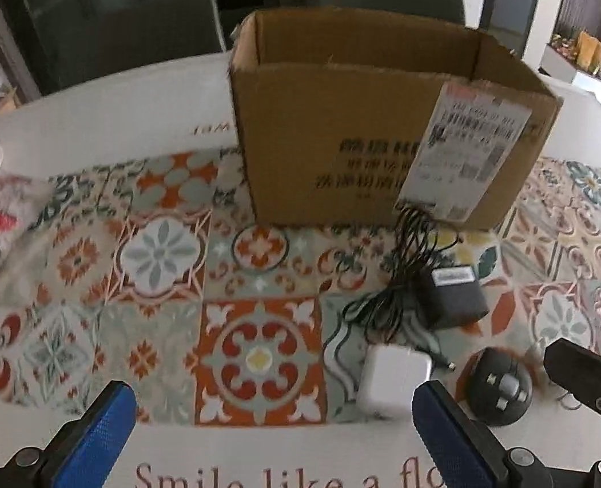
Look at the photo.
distance camera the open cardboard box at (386,126)

Around 22.3 cm.

What's the distance to the round black disc at (497,391) from the camera position?

20.1 cm.

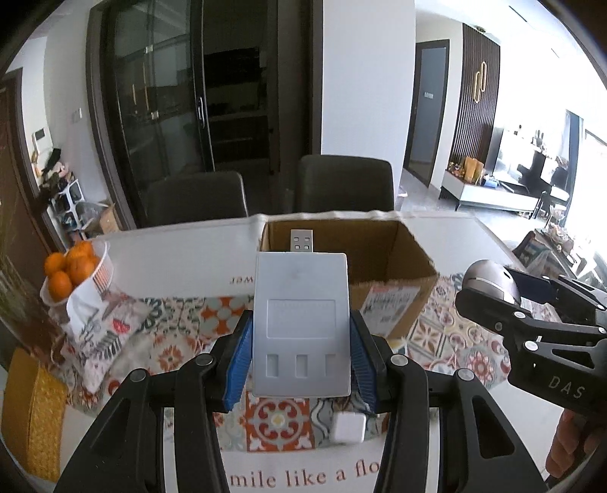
distance camera point (275,320)

Around 11.0 cm.

What's the distance to point (232,88) from the camera position?

243.3 cm.

